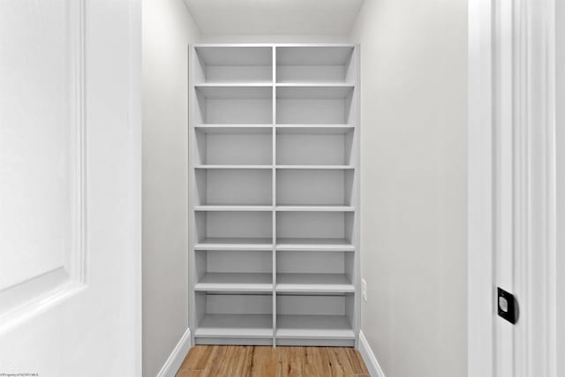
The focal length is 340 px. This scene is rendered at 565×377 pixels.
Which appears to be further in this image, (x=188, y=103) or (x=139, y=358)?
(x=188, y=103)

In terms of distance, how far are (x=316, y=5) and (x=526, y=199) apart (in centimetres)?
217

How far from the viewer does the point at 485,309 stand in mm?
755

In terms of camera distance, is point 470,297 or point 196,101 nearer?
point 470,297

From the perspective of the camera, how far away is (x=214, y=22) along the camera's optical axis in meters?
2.58

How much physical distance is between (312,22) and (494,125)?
2192 millimetres

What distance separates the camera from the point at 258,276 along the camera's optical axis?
2756 mm

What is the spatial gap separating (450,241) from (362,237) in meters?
1.28

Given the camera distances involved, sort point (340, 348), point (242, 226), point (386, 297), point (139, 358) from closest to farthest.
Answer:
point (139, 358), point (386, 297), point (340, 348), point (242, 226)

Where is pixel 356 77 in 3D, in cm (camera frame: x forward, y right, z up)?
(248, 54, 81)

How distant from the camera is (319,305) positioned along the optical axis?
2895mm

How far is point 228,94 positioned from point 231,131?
0.99ft

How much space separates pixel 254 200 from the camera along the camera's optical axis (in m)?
2.91

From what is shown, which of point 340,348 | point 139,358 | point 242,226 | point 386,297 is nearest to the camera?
point 139,358

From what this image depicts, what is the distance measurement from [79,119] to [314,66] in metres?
2.60

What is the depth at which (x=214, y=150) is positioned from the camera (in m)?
2.89

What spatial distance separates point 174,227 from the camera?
2146 mm

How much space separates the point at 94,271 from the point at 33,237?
0.15 metres

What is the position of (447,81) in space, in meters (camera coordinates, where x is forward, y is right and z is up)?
(1.17, 0.57, 0.37)

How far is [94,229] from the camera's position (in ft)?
1.88

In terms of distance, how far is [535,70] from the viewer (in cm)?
62

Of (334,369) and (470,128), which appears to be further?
(334,369)

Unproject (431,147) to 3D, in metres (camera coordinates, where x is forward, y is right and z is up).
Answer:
(1.30, 0.57, 0.16)
